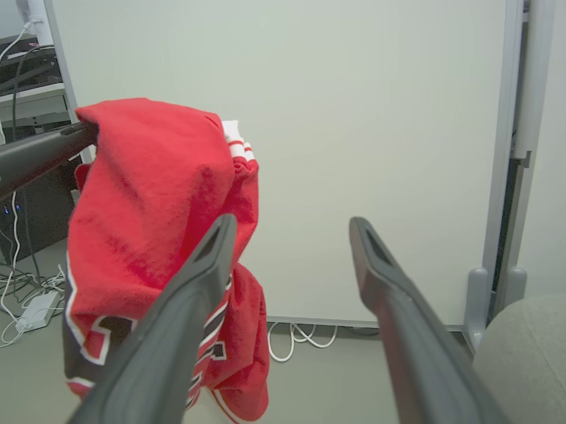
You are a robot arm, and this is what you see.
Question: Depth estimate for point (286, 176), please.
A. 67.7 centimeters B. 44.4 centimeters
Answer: A

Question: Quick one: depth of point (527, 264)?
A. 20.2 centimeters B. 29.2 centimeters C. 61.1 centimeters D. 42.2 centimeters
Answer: C

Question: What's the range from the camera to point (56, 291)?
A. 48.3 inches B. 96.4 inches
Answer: A

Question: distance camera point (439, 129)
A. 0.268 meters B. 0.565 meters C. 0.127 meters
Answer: B

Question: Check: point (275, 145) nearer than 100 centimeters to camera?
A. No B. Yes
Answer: B

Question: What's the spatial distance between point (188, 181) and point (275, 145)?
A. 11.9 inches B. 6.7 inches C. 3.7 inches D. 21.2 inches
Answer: D

